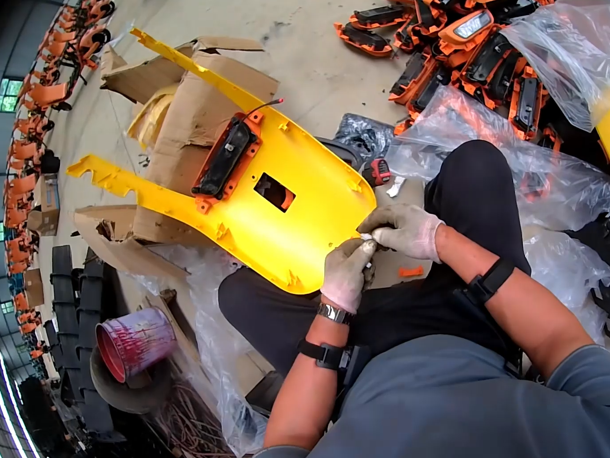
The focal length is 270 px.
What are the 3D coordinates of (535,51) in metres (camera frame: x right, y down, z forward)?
(0.567, -0.495, 0.402)

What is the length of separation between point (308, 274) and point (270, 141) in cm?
30.7

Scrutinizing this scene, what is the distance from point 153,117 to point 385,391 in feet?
3.925

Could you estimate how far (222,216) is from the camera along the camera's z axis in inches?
25.18

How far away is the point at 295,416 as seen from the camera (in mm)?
317

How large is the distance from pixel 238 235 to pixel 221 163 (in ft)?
0.555

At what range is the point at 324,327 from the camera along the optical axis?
37.8cm

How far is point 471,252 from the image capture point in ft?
1.018

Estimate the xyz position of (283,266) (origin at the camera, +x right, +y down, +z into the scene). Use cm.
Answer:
(-4.7, 7.8, 57.9)

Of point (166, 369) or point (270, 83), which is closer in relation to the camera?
point (270, 83)

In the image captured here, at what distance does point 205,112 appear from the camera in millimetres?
598

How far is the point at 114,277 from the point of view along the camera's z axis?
5.136ft

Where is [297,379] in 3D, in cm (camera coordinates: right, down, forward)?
(-1.7, 21.5, 35.0)

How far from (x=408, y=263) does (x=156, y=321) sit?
1.156 meters

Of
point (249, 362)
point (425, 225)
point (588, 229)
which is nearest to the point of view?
point (425, 225)

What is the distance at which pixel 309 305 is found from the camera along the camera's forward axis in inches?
21.00

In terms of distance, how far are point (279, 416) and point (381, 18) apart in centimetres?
114.2

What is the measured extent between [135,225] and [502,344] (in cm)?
79.1

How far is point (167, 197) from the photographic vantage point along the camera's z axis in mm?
580

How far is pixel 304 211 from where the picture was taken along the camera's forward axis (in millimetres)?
593

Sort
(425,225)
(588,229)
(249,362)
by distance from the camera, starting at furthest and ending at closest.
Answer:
1. (249,362)
2. (588,229)
3. (425,225)

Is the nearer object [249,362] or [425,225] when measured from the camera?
[425,225]

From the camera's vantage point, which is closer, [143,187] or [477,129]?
[143,187]
